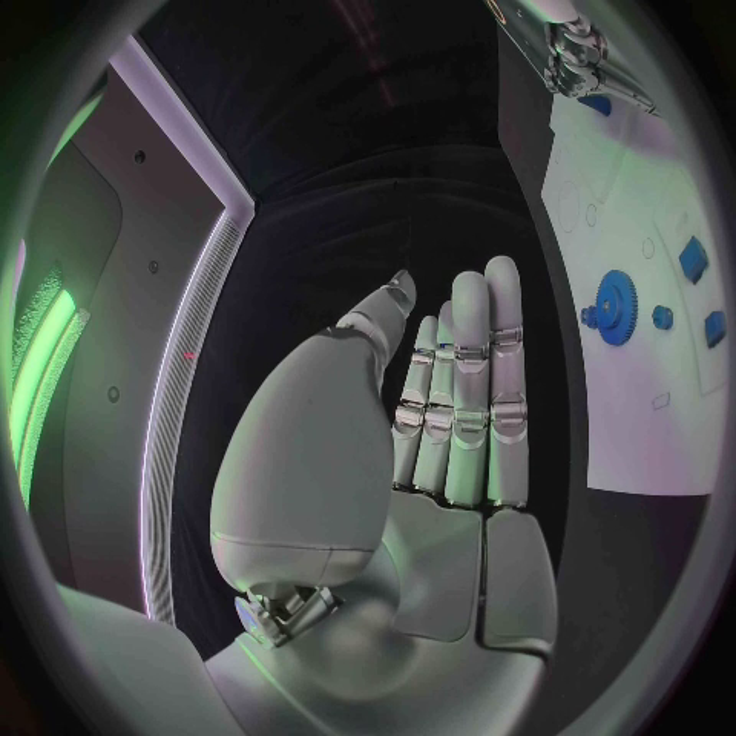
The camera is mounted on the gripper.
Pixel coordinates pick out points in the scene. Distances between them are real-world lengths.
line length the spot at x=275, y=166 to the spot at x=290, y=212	18.2 inches
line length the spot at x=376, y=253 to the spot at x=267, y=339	22.1 inches
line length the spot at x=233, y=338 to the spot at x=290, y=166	42.4 inches
